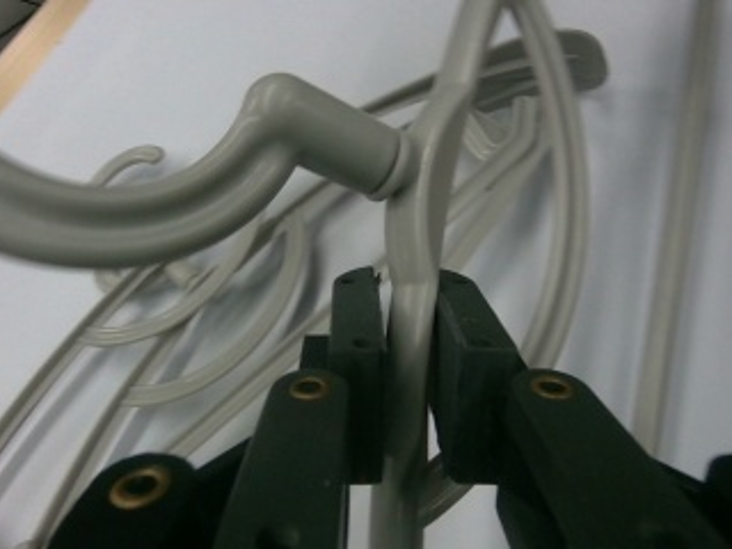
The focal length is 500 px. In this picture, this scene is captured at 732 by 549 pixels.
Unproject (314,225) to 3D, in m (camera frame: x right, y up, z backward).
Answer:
(-0.027, 0.026, -0.262)

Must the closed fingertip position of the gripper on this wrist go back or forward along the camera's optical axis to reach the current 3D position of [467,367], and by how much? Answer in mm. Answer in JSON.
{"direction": "back", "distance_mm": 37}

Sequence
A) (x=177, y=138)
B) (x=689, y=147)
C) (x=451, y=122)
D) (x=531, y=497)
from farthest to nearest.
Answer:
(x=177, y=138) > (x=689, y=147) > (x=451, y=122) > (x=531, y=497)

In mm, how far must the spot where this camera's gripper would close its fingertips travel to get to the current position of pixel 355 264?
134

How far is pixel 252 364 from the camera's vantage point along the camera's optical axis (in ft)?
0.764

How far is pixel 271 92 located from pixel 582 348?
176mm

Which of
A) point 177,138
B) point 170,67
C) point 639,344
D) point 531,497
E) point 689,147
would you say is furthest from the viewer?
point 170,67

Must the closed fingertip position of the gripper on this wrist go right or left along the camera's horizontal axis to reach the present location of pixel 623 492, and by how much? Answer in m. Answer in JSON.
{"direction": "right", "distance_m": 0.020}

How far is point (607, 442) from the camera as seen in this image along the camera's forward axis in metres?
0.061

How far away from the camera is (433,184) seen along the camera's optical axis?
0.094m

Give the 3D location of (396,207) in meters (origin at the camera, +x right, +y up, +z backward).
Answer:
(0.006, 0.013, -0.096)

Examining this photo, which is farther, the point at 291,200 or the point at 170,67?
the point at 170,67

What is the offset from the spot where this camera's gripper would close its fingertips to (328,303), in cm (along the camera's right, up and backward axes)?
(-2.6, -0.6, -12.2)

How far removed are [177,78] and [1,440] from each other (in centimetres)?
24.3

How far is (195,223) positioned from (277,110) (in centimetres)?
2.2

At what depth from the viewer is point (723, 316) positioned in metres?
0.201

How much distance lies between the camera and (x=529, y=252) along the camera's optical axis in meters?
0.231

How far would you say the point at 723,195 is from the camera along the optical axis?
0.224 meters

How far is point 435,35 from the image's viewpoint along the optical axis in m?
0.307

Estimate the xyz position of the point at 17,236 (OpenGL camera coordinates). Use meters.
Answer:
(-0.045, 0.005, -0.062)

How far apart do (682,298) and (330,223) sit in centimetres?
16.4

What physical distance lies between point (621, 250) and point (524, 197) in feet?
0.164

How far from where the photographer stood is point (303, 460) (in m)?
0.057

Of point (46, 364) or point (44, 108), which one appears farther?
point (44, 108)

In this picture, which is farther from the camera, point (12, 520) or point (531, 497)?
point (12, 520)

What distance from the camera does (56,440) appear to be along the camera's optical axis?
234 mm

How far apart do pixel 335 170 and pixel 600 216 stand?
0.183 metres
